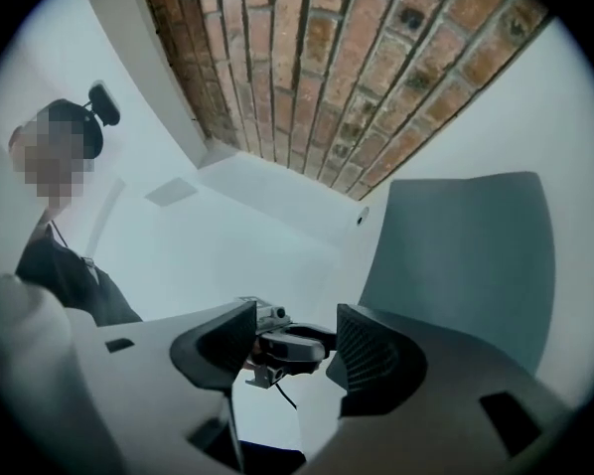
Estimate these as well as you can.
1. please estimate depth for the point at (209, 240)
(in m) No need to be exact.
0.64 metres
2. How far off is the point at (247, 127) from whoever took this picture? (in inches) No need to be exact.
16 inches
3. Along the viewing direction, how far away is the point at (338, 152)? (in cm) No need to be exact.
37 centimetres
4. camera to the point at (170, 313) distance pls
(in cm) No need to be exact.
58 centimetres
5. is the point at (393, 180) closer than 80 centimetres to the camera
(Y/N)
Y
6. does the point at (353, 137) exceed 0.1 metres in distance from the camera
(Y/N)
Y
